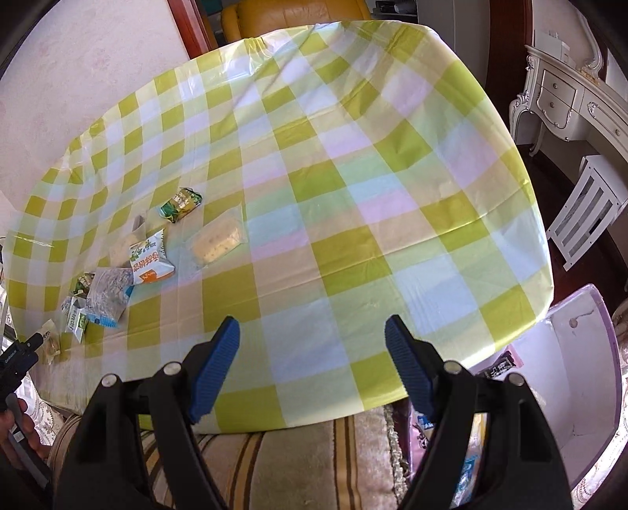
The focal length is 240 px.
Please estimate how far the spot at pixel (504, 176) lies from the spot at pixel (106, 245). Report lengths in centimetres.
55.3 centimetres
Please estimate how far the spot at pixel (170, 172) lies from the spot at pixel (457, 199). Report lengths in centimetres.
43.4 centimetres
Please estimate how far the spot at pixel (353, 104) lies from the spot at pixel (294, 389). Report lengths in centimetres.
35.4 centimetres
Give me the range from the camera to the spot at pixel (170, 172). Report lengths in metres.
0.355 metres
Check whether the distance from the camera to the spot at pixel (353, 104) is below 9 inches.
nope
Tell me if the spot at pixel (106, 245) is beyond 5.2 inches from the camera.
yep
